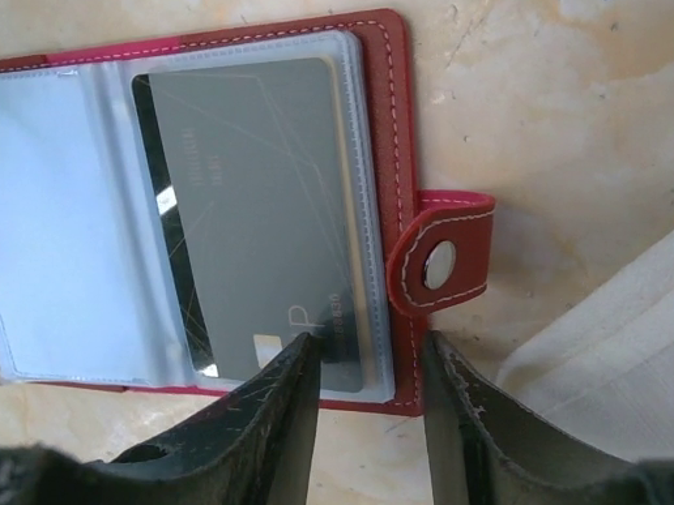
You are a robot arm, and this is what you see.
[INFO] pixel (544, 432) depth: 3.2 inches
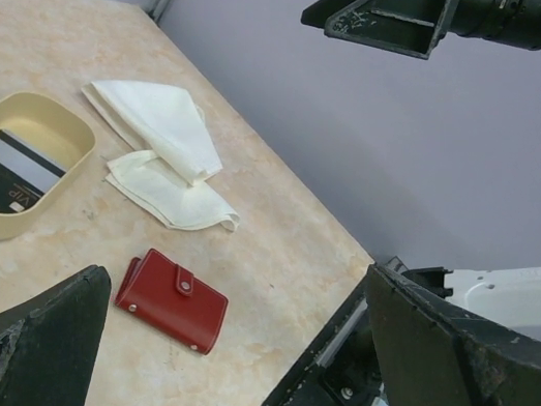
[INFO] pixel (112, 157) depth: 21.8 inches
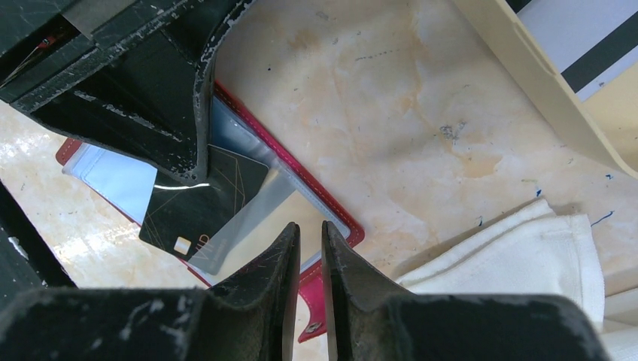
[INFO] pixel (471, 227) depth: 7.4 inches
